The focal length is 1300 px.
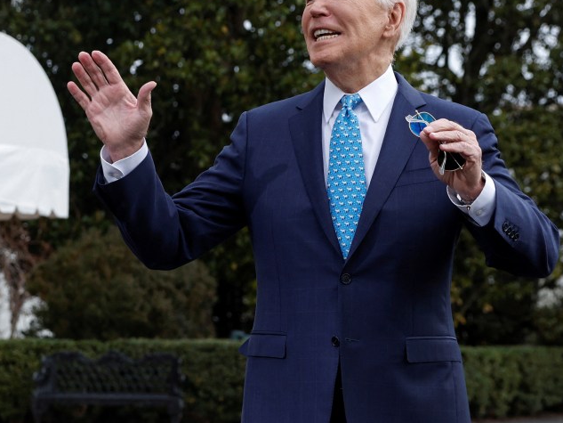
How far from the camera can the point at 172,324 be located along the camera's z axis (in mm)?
17514

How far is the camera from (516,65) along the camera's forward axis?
64.9ft

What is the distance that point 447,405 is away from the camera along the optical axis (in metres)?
2.99

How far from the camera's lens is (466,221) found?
9.46ft

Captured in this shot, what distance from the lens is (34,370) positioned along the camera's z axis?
16353mm

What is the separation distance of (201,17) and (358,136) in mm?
16002

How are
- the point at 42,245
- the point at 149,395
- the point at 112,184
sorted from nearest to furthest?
1. the point at 112,184
2. the point at 149,395
3. the point at 42,245

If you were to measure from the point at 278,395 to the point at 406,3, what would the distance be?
1.01m

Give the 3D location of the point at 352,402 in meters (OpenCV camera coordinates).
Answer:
(0.16, 0.43, 2.91)

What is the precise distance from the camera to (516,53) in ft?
70.5

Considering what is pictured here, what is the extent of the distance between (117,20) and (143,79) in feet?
4.57

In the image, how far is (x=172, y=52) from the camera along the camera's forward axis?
1845 centimetres

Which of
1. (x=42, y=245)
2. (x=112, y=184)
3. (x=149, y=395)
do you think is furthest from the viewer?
(x=42, y=245)

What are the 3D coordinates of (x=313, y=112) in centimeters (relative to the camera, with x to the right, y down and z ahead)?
(8, -25, 323)

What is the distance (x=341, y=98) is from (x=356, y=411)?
79 centimetres

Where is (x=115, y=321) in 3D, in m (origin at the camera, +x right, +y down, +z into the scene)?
(-2.20, 1.45, 17.16)

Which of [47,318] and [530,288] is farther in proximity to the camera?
[530,288]

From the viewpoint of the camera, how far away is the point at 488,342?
81.0 ft

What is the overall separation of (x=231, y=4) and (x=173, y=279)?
14.2ft

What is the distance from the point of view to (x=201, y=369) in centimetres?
1643

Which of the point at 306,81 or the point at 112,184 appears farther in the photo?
the point at 306,81

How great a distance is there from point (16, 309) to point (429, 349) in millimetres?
16825

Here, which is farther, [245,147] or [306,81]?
[306,81]
